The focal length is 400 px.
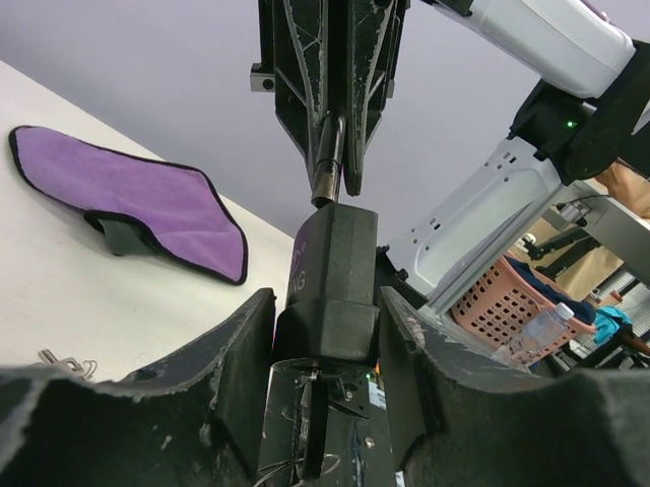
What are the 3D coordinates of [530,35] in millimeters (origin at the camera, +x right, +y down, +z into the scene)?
(163, -170, 321)

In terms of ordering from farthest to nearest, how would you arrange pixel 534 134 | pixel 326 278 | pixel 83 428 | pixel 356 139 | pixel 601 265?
pixel 601 265 > pixel 534 134 > pixel 356 139 > pixel 326 278 > pixel 83 428

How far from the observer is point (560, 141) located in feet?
1.26

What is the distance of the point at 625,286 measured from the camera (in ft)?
10.43

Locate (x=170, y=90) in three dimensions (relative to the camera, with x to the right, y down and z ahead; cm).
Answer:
(-27.8, -26.3, 67.9)

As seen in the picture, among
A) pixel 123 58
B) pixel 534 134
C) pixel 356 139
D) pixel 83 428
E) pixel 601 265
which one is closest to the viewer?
pixel 83 428

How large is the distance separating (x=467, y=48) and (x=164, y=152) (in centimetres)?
55.9

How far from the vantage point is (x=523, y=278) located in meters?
0.85

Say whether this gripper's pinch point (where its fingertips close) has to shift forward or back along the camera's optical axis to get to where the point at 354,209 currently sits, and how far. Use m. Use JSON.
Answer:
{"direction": "back", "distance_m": 0.021}

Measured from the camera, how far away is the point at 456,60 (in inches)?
25.68

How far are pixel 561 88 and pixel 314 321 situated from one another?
376 mm

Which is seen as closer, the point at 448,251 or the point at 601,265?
the point at 448,251

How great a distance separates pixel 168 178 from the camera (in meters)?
0.60

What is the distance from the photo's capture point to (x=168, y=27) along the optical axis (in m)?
0.64

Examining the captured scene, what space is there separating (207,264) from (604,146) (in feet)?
1.47

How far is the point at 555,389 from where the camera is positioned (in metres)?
0.03

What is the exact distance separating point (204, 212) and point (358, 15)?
18.79 inches

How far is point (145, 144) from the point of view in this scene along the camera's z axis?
720 millimetres

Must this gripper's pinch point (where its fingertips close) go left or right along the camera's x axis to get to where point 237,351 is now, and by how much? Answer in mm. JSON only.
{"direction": "left", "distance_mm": 18}

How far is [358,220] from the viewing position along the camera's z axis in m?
0.13

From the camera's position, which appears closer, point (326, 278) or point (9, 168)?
point (326, 278)

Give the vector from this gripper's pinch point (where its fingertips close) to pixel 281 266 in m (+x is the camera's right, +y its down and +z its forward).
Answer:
(-0.075, 0.018, 0.476)

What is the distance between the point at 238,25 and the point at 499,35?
46.2cm

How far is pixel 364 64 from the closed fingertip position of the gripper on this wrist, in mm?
94

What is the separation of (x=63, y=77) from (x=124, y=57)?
0.12m

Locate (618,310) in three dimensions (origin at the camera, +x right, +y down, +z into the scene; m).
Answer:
(2.043, 0.486, 2.793)

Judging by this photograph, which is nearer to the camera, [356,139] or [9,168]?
[356,139]
